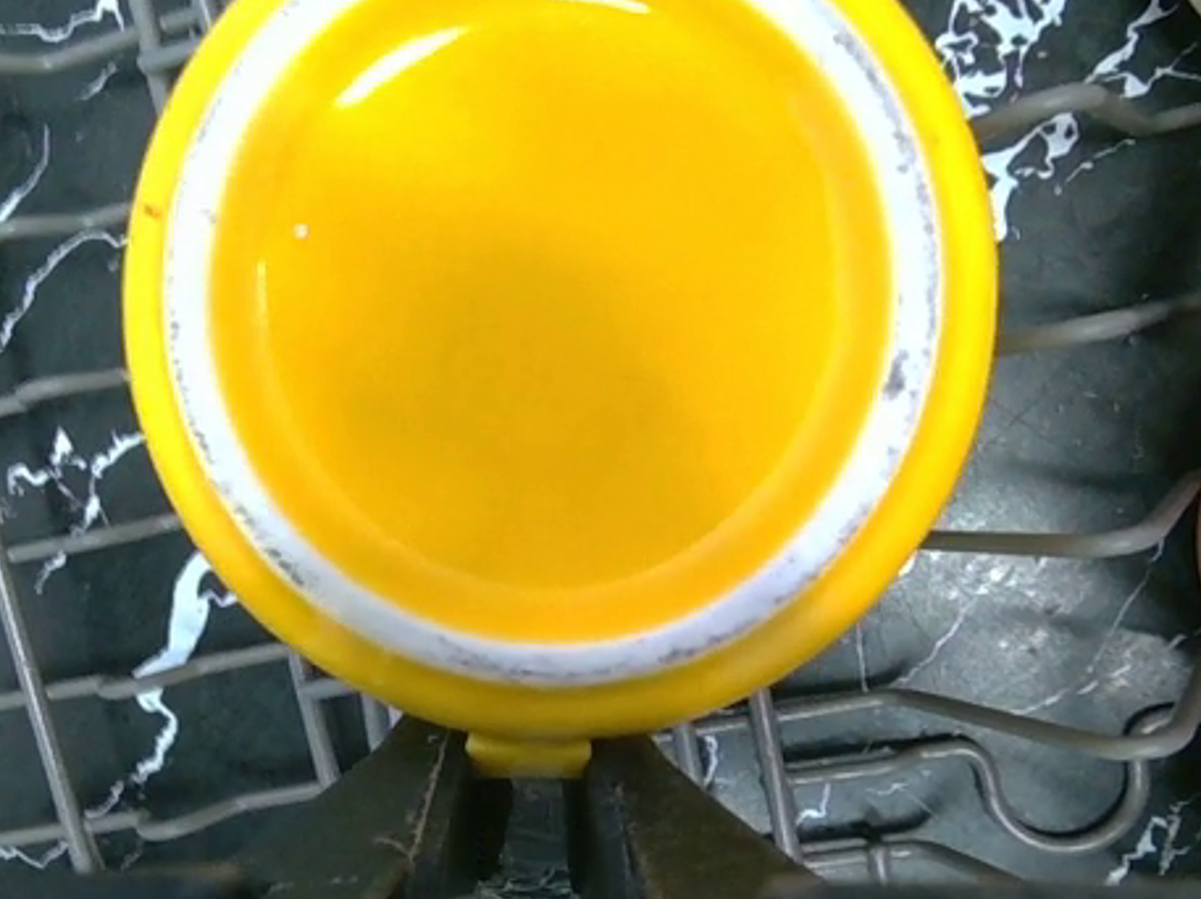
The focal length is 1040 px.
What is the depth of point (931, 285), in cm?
9.9
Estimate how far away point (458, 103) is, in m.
0.104
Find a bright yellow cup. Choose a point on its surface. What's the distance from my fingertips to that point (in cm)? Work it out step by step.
Where the fingertips would meet: at (530, 698), depth ≈ 14.9 cm
Bright yellow cup: at (561, 327), depth ≈ 10.7 cm
Forward = object depth - fingertip depth = 10.7 - 14.9 = -4.2 cm
Right of the fingertips ≈ 0.4 cm
Down from the fingertips ≈ -4.4 cm
Straight-line distance = √(forward² + right² + down²) = √((-4.2)² + 0.4² + (-4.4)²) = 6.1 cm
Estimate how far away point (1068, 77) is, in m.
0.168
